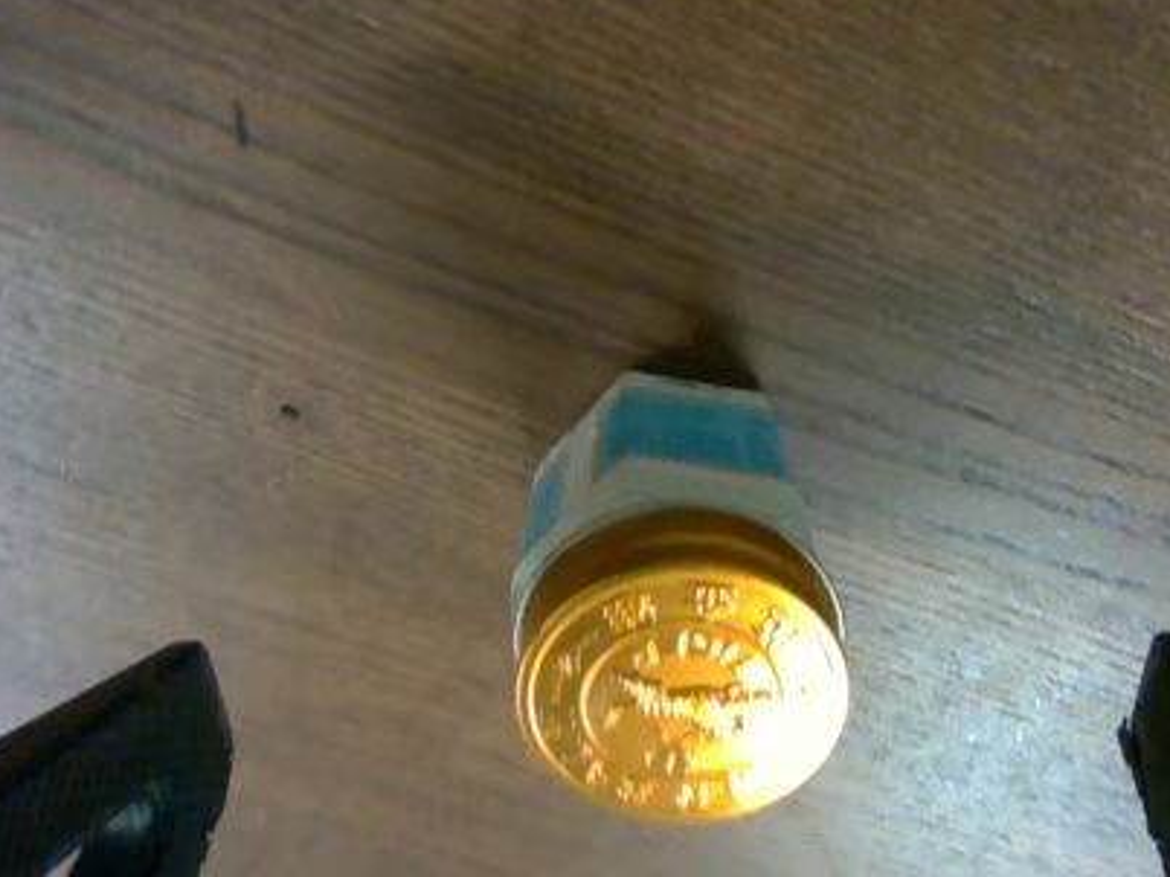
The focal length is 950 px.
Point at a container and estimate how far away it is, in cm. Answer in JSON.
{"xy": [675, 602], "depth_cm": 10.1}
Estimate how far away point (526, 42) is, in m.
0.133
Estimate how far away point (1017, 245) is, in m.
0.147
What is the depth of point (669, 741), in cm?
10.6
